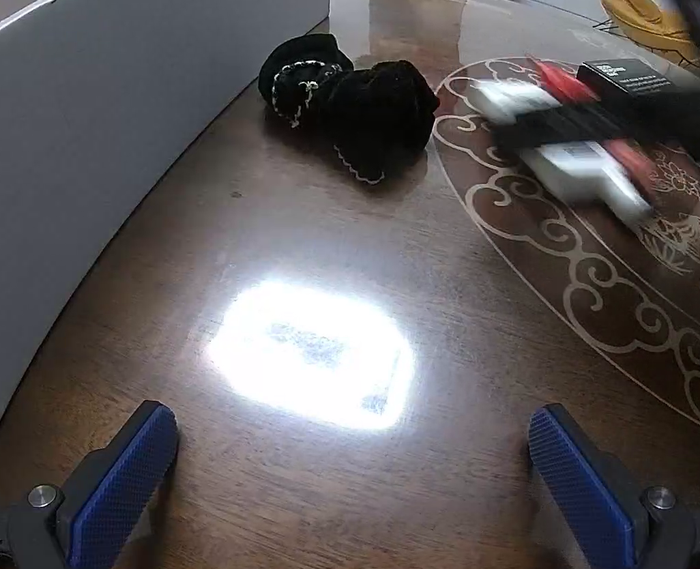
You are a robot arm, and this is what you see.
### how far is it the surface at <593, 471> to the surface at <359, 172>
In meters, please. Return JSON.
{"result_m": 0.145}

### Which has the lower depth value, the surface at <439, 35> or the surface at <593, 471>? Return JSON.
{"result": "surface at <593, 471>"}

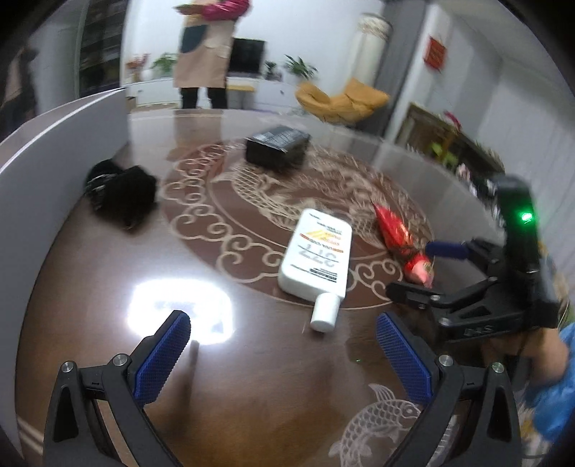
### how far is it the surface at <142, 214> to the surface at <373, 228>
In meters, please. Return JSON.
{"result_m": 0.249}

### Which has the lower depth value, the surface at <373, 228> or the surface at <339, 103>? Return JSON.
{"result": "surface at <373, 228>"}

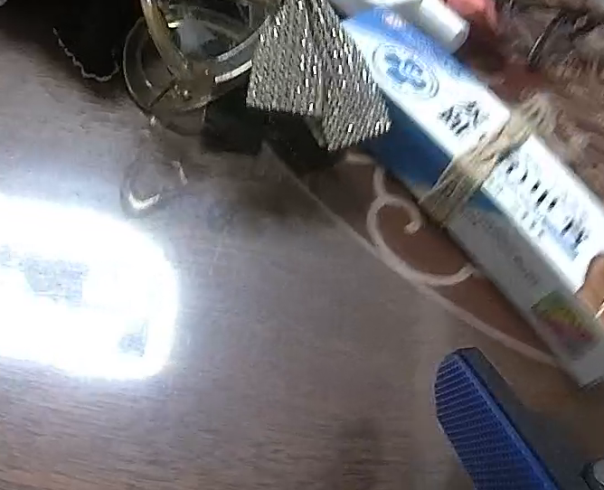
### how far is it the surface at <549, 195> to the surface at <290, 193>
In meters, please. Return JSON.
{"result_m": 0.080}

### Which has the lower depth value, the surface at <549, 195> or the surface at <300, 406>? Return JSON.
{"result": "surface at <300, 406>"}

